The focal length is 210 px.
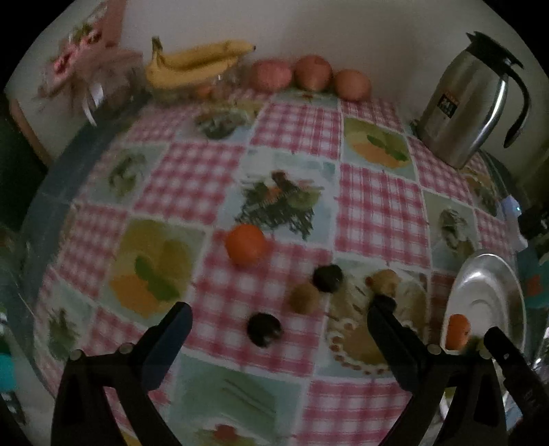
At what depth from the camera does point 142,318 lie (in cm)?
17.5

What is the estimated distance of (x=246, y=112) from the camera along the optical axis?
0.975ft

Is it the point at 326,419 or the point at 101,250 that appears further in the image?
the point at 101,250

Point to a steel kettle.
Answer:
(470, 110)

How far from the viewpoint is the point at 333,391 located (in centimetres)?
15.4

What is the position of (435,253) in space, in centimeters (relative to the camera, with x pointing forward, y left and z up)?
(20.8, -19.6, -1.5)

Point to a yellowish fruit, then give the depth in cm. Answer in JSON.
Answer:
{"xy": [386, 279], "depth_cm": 17.6}

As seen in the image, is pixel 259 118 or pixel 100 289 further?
pixel 259 118

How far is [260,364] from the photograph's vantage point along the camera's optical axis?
0.165 meters

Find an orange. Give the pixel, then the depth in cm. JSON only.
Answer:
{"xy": [246, 245], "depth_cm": 17.9}

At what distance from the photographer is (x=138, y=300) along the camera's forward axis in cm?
18.2

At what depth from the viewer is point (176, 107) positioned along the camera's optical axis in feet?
1.035

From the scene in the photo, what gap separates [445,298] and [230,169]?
12.19 inches

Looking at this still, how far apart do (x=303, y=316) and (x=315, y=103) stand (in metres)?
0.342

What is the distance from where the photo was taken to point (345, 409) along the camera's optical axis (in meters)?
0.144

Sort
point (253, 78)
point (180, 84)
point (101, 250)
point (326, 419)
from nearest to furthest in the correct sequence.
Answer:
point (326, 419), point (101, 250), point (180, 84), point (253, 78)

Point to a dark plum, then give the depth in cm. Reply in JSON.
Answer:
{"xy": [265, 329], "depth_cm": 16.0}

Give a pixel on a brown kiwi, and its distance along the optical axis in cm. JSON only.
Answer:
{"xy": [304, 298], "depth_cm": 16.9}

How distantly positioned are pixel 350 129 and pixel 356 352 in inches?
11.97

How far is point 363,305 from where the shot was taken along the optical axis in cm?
18.7

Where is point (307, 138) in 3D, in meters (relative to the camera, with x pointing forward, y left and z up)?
(0.271, -0.042, 0.146)

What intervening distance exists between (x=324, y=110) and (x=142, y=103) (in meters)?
0.416
